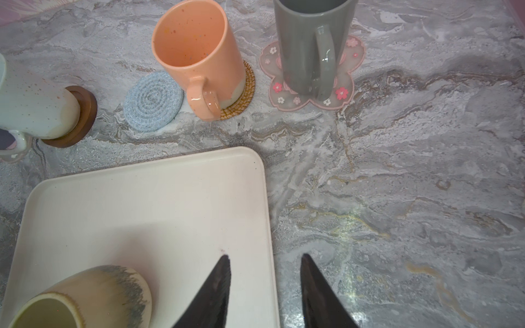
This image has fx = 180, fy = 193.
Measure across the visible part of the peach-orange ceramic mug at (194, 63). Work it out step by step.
Real span ~ 7.9 cm
Edges: (173, 78), (233, 36)
Apparent span = sqrt((233 - 173)**2 + (78 - 36)**2) = 73 px
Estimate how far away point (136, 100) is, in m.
0.312
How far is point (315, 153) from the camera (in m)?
0.245
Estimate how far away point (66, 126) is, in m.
0.300
